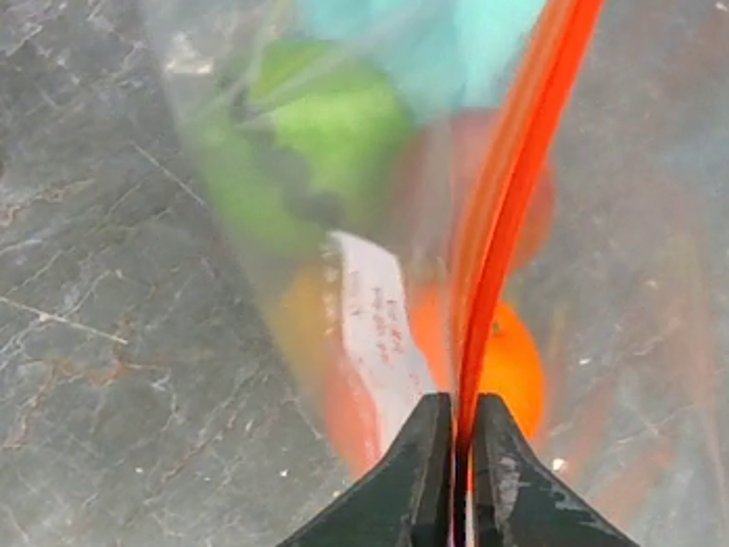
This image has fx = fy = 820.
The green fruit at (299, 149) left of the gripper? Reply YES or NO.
YES.
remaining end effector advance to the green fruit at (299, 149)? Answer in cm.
22.6
